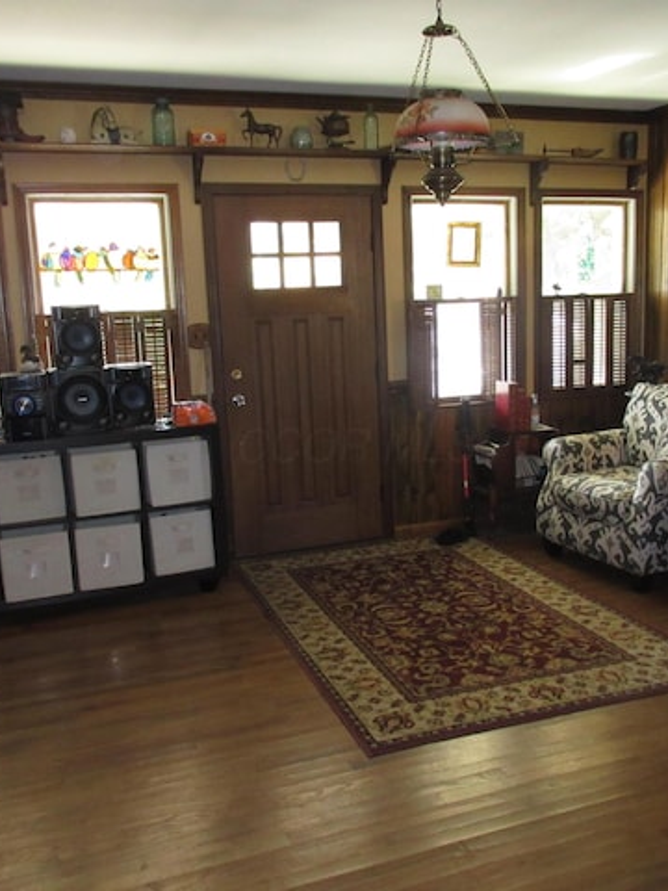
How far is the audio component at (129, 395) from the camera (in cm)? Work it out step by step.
Opposite edges: (129, 362), (129, 427)
Actual size ~ 31.1 cm
Apparent size = 427 - 362 = 65 px
Focal length ~ 870 px
Depth = focal length * actual size / apparent size = 870 * 31.1 / 65 = 416.3 cm
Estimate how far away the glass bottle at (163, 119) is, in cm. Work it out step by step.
Opposite edges: (161, 98), (164, 146)
Actual size ~ 24.4 cm
Apparent size = sqrt((164 - 161)**2 + (146 - 98)**2) = 48 px
Depth = focal length * actual size / apparent size = 870 * 24.4 / 48 = 442.2 cm
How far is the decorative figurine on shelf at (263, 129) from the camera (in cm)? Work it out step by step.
Opposite edges: (239, 116), (281, 140)
Actual size ~ 25.1 cm
Apparent size = sqrt((281 - 239)**2 + (140 - 116)**2) = 48 px
Depth = focal length * actual size / apparent size = 870 * 25.1 / 48 = 454.9 cm
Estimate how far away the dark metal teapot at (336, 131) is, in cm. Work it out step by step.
Opposite edges: (334, 110), (334, 148)
Actual size ~ 20.3 cm
Apparent size = 148 - 110 = 38 px
Depth = focal length * actual size / apparent size = 870 * 20.3 / 38 = 464.8 cm
